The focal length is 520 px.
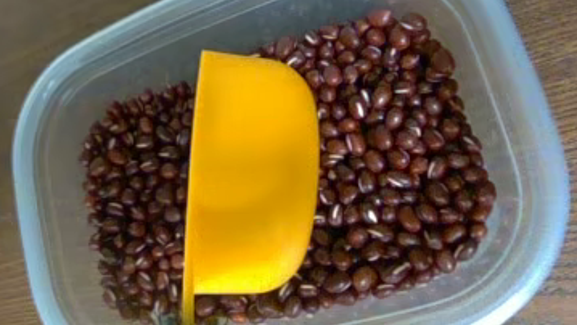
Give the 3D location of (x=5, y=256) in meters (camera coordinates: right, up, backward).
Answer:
(-0.148, -0.050, -0.255)

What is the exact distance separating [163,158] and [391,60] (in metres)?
0.086

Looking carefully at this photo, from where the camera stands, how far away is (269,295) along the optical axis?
17.5 centimetres

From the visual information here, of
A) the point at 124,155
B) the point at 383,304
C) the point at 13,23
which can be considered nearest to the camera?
the point at 383,304

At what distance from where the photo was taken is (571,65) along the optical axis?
0.205 m

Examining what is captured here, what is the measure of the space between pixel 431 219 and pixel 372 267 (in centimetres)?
2.3

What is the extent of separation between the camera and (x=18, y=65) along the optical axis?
0.264 meters

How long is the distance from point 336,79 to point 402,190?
41 mm

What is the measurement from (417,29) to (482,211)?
0.059 m

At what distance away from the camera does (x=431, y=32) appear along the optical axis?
172 mm

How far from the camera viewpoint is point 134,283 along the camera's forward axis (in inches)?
7.15

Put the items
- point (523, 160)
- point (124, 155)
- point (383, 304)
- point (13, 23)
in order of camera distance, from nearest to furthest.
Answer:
point (523, 160)
point (383, 304)
point (124, 155)
point (13, 23)

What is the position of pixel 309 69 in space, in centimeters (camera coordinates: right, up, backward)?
(0.6, 3.2, -18.2)

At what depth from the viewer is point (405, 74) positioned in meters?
0.180

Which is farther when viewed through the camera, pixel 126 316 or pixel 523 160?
pixel 126 316

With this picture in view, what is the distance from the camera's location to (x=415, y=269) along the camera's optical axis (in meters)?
0.168

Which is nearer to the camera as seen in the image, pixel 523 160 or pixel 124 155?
pixel 523 160

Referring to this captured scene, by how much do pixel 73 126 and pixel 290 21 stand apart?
8.7cm

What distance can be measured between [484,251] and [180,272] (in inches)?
3.75

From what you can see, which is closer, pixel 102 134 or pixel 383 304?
pixel 383 304

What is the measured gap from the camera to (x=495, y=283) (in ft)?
0.452

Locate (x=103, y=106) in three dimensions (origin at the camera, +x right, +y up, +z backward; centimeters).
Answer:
(-7.0, 2.1, -18.9)

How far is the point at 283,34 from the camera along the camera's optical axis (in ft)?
0.600
